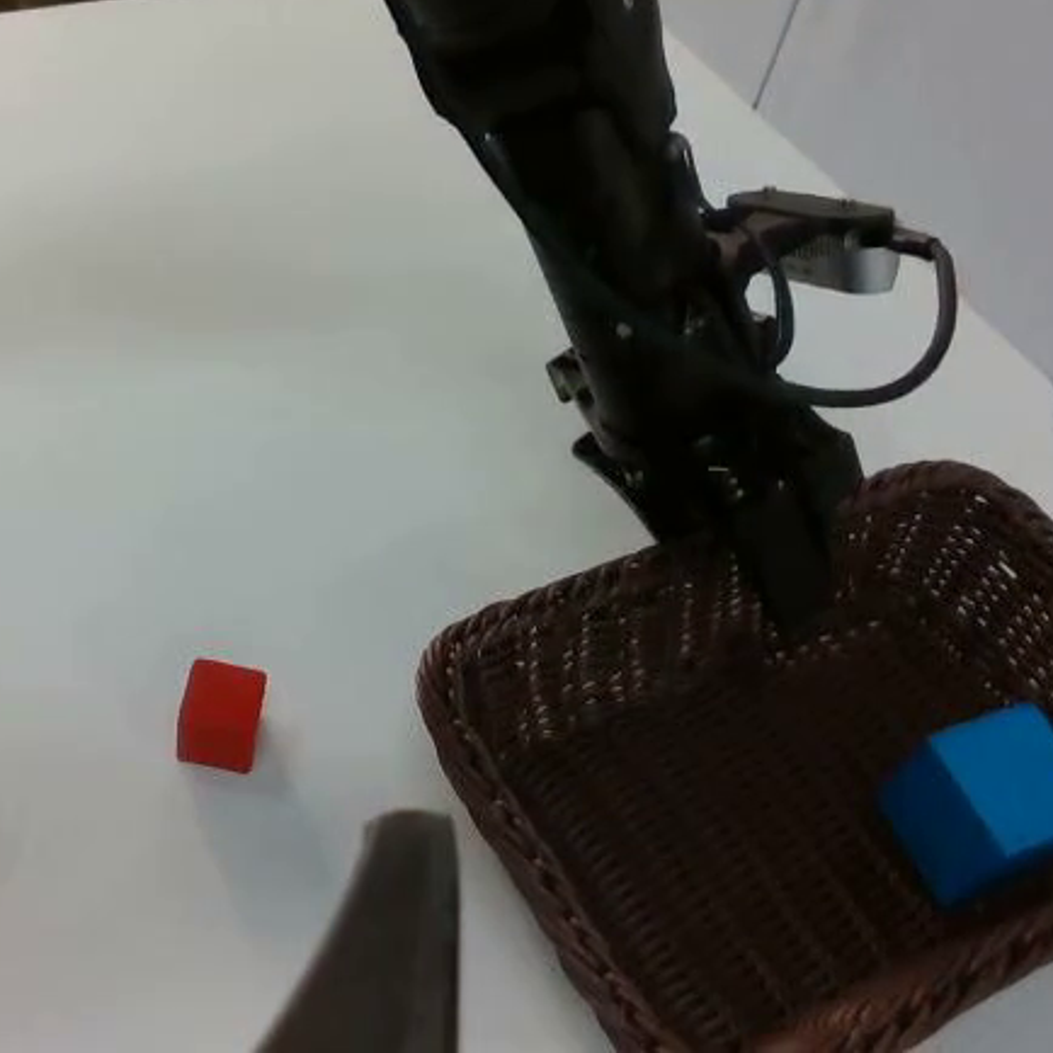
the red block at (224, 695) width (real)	30 millimeters
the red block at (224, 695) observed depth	568 millimeters
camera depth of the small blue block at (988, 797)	545 millimeters
